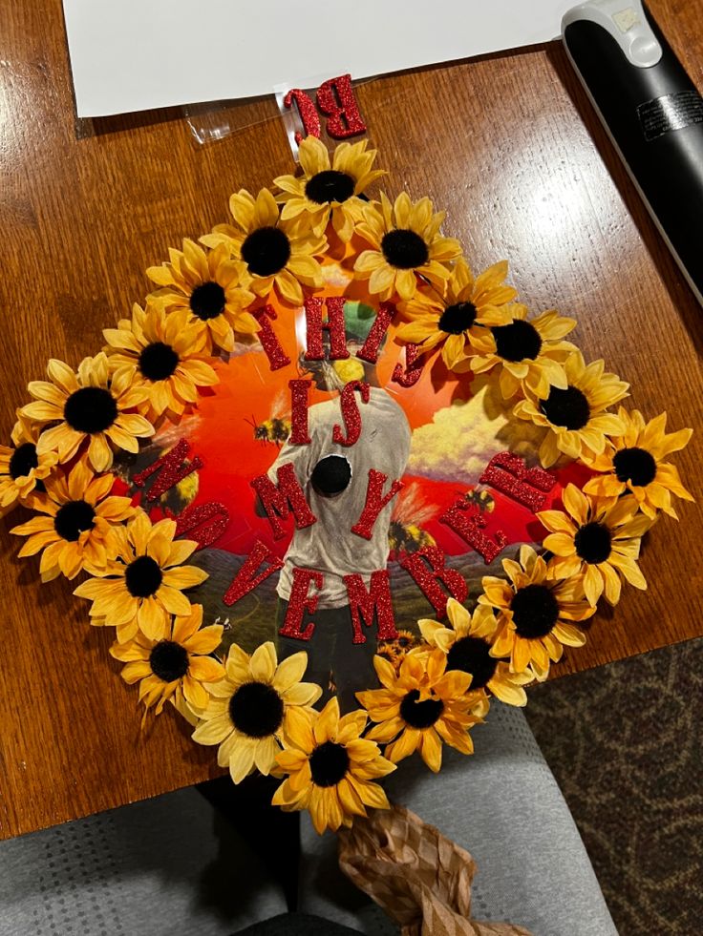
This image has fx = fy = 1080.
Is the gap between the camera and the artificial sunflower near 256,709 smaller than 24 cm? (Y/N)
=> N
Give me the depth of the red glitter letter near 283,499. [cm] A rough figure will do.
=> about 60 cm
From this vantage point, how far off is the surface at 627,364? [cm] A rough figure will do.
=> about 63 cm
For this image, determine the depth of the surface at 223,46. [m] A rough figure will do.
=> about 0.65 m
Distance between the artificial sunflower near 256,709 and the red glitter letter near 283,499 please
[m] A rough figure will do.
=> about 0.11 m
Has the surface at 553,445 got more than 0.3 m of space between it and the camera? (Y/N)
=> Y
